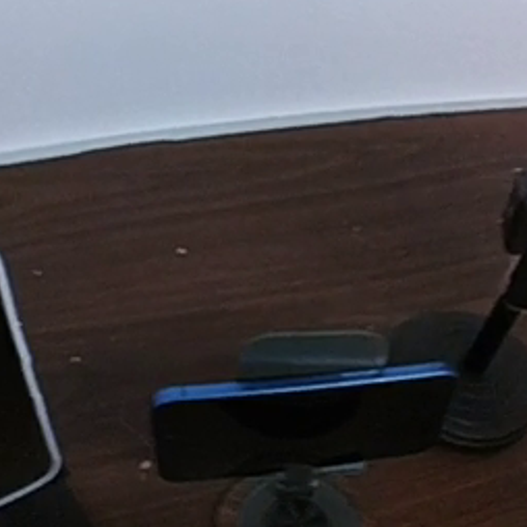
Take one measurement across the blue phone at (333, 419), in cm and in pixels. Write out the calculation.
True span: about 14.2 cm
Edge pixels: (155, 436), (444, 410)
Span in the image = sqrt((444 - 155)^2 + (436 - 410)^2) = 290 px
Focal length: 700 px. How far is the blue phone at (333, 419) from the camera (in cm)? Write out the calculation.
Distance = focal length * true span / span in the image = 700 * 14.2 / 290 = 34.3 cm
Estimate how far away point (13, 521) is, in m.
0.348
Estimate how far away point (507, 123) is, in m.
0.733
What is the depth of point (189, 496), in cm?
39.1
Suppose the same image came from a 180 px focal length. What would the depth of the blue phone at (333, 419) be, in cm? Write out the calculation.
Distance = focal length * true span / span in the image = 180 * 14.2 / 290 = 8.8 cm
